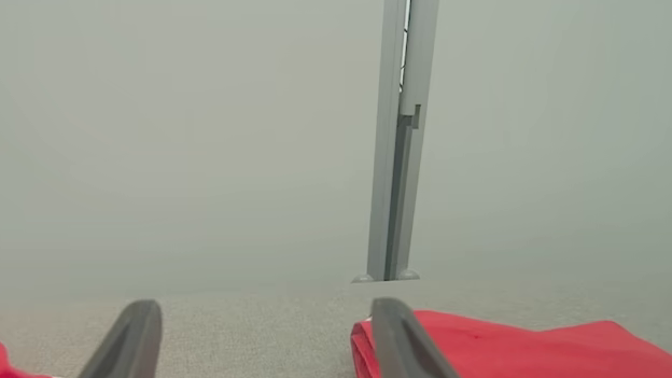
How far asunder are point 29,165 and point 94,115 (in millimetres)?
115

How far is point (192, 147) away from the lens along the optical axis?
2.411 ft

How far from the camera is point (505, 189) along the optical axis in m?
0.847

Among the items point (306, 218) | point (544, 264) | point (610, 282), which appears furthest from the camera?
point (544, 264)

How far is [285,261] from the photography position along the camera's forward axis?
2.640 feet

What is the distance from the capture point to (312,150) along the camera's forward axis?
0.771m

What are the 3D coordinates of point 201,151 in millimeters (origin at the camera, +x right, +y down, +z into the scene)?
(-187, -52, 739)

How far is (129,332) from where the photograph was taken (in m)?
0.086

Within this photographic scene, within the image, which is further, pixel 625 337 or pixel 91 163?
pixel 91 163

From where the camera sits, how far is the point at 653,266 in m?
0.917

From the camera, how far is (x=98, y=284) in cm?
75.6

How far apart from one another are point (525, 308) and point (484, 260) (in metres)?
0.425

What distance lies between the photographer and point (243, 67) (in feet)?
2.381

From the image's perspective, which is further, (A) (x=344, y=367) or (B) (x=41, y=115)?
(B) (x=41, y=115)

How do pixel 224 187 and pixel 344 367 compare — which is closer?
pixel 344 367

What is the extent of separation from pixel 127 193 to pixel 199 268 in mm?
153

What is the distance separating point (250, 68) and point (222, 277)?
30.5 centimetres

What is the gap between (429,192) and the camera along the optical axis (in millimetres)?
828

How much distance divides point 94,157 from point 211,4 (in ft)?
0.835

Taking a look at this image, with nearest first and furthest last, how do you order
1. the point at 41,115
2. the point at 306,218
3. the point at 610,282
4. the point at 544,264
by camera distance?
the point at 610,282 < the point at 41,115 < the point at 306,218 < the point at 544,264

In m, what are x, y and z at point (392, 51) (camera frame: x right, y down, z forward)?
(0.073, -0.181, 0.763)

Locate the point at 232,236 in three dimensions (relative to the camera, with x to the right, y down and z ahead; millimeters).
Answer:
(-154, 70, 778)

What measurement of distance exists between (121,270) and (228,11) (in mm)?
394
